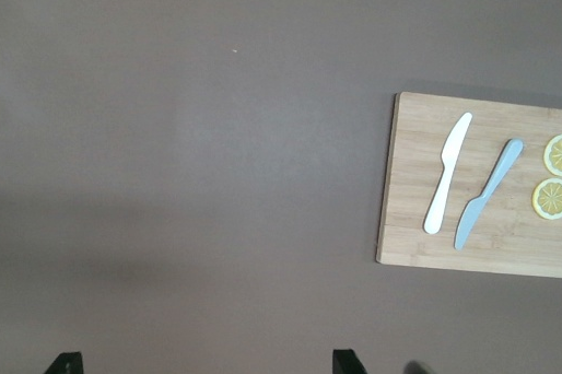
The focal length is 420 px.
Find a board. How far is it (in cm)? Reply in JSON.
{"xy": [511, 240], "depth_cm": 59.8}
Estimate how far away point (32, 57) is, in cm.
54.9
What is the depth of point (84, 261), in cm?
57.6
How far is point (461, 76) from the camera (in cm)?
58.7
